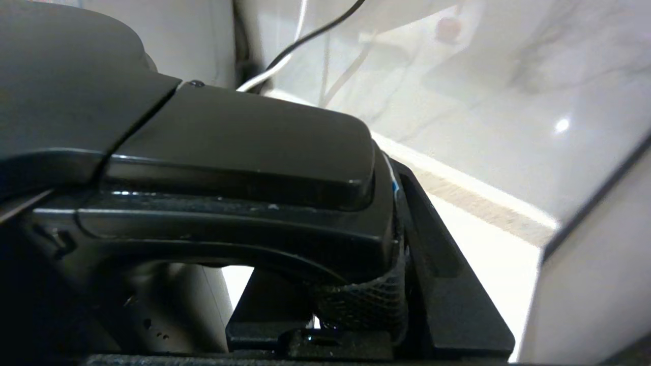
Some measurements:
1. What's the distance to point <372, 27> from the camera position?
Estimated at 16.5 in.
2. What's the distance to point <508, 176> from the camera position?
Estimated at 17.0 in.
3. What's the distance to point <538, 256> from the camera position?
Estimated at 16.7 in.
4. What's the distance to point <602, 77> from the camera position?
Estimated at 12.8 in.
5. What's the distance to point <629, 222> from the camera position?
Estimated at 14.5 in.
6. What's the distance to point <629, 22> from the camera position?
Estimated at 11.4 in.
